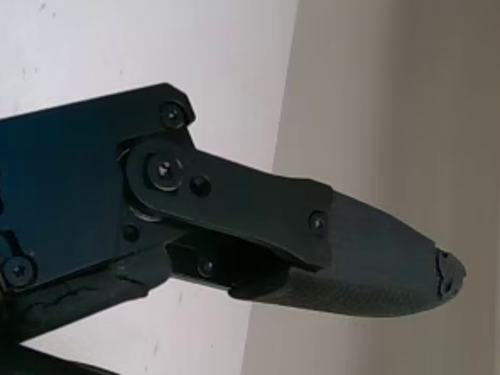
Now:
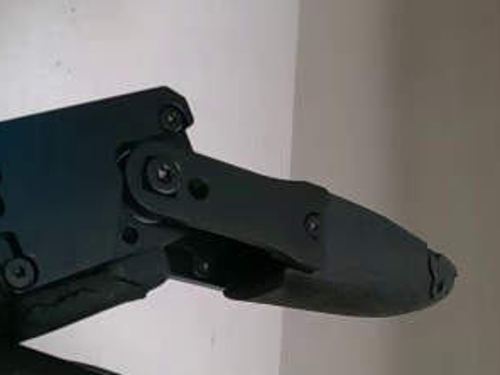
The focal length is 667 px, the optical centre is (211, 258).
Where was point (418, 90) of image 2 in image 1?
[412, 76]
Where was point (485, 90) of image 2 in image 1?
[479, 83]
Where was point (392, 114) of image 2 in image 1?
[385, 97]
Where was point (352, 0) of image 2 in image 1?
out of view
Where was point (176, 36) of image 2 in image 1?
out of view
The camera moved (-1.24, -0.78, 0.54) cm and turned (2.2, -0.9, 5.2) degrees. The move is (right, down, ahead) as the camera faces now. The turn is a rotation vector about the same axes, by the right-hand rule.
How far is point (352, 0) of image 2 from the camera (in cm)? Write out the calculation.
In image 1: out of view, so can't triangulate
Estimated depth ~ 81.1 cm
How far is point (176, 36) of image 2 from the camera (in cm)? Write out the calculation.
In image 1: out of view, so can't triangulate
Estimated depth ~ 45.1 cm
